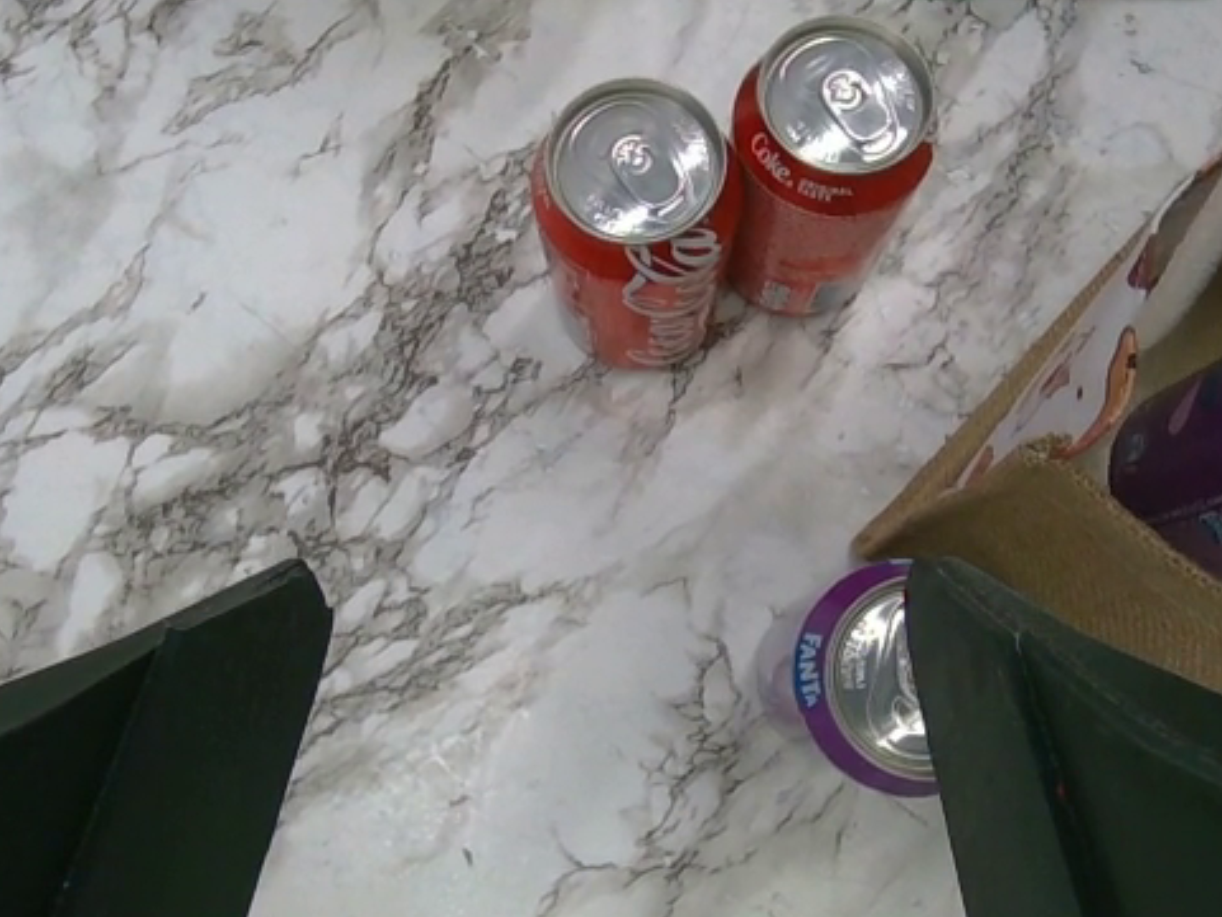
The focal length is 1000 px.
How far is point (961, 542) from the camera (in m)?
0.30
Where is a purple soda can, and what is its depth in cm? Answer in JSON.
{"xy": [837, 671], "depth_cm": 26.6}
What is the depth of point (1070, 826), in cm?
9.1
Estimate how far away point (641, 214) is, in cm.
29.1
